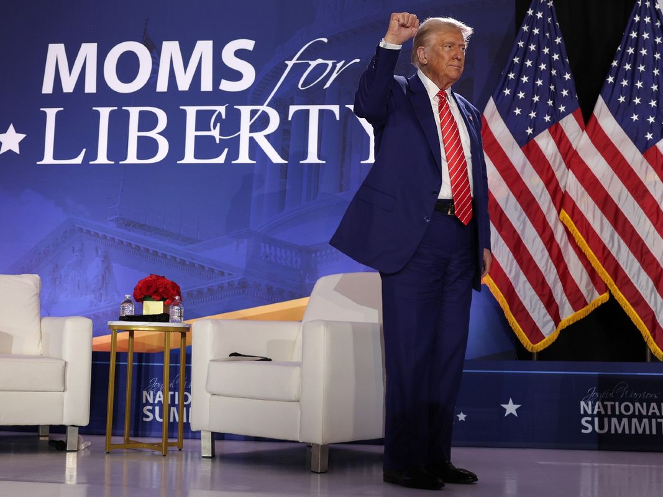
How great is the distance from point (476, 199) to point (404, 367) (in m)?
0.64

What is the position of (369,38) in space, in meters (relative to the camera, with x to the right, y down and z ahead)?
(0.24, -1.32, 5.20)

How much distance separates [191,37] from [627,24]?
2692 mm

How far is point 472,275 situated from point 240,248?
8.00ft

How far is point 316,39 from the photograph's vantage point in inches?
207

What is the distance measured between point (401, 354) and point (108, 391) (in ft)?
6.67

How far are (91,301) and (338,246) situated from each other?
286 centimetres

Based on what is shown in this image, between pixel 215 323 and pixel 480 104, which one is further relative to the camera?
pixel 480 104

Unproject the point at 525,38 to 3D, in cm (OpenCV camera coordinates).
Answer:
(115, -125, 492)

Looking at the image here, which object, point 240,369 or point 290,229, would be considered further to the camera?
point 290,229

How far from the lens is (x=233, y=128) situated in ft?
17.3

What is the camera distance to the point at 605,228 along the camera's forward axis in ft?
15.3

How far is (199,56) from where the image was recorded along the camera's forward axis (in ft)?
17.5

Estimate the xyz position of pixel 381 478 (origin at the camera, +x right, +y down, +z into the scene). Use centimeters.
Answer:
(18, 84, 305)

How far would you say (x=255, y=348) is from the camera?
379 cm

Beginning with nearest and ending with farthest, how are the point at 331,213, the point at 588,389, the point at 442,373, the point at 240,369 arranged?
1. the point at 442,373
2. the point at 240,369
3. the point at 588,389
4. the point at 331,213

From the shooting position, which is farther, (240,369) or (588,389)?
(588,389)

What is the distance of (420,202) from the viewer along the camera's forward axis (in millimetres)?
2786

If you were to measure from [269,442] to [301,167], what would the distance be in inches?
69.1

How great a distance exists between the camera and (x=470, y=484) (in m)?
2.92

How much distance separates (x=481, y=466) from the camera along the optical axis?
11.4ft

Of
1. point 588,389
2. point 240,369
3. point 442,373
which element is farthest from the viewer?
point 588,389

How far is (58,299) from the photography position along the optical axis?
17.3 feet
